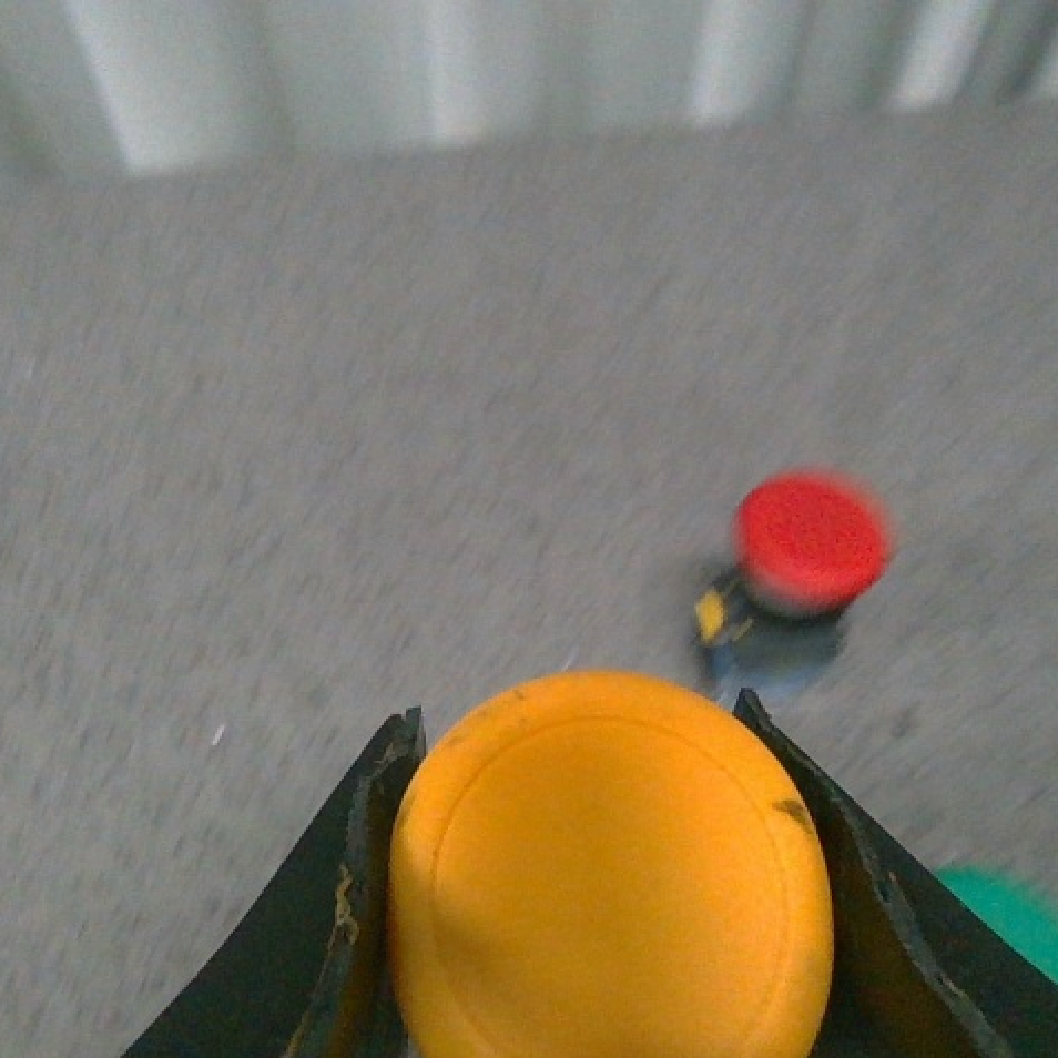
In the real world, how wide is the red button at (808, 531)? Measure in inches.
The red button at (808, 531): about 1.5 inches.

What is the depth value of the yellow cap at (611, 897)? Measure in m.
I'd say 0.073 metres.

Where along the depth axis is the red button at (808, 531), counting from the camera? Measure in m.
0.222 metres from the camera.

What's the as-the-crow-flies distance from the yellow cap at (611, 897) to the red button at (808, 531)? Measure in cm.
roughly 16.8 centimetres

